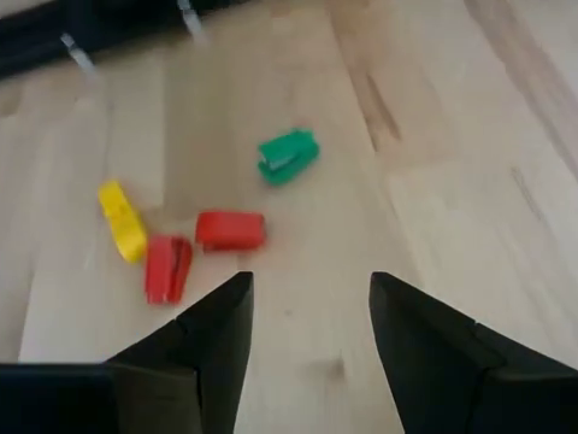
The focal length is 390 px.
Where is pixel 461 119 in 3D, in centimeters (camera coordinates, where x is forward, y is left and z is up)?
(24.6, -10.7, 6.0)

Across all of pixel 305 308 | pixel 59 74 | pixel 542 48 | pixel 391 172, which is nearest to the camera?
pixel 305 308

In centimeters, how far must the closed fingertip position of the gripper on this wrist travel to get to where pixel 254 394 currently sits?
11.1

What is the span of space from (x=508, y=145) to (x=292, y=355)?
173mm

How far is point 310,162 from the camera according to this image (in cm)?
25.2

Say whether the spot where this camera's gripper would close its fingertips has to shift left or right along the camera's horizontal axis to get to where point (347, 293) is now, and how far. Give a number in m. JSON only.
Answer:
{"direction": "right", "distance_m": 0.025}

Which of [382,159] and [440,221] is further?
[382,159]

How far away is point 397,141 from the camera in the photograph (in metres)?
0.247

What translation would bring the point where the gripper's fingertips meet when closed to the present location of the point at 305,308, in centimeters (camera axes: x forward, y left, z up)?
(10.0, -0.3, -2.9)

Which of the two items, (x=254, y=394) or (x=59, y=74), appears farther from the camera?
(x=59, y=74)

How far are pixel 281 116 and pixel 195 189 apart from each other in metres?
0.079

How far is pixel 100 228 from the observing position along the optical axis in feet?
0.855

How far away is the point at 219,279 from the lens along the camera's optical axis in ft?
0.742

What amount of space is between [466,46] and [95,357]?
1.022ft

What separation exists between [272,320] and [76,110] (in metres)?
0.254

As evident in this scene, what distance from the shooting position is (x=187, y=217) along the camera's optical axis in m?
0.251

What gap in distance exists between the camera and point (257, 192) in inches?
9.84

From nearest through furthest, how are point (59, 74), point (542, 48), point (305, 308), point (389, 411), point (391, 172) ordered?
point (389, 411) < point (305, 308) < point (391, 172) < point (542, 48) < point (59, 74)

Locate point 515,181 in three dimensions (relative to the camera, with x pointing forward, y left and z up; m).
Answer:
(0.221, -0.126, 0.020)

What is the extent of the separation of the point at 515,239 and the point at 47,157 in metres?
0.332

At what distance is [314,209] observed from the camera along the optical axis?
236 mm

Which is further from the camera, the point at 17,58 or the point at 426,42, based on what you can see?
the point at 17,58

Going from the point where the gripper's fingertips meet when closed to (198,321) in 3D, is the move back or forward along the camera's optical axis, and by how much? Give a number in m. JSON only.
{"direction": "back", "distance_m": 0.037}

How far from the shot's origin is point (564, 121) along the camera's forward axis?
233 millimetres

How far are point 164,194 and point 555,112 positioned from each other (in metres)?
0.250

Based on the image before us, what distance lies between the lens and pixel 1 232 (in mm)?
276

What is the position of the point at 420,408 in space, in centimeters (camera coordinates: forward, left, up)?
(7.7, -2.6, -3.8)
